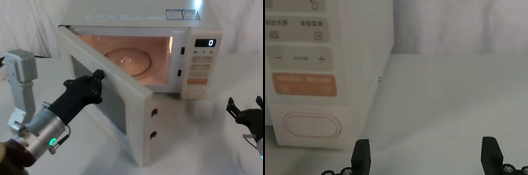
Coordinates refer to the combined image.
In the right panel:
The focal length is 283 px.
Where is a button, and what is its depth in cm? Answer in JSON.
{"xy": [313, 126], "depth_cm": 27.3}
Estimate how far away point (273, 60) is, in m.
0.25
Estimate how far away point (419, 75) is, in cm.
45.7
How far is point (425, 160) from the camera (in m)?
0.29
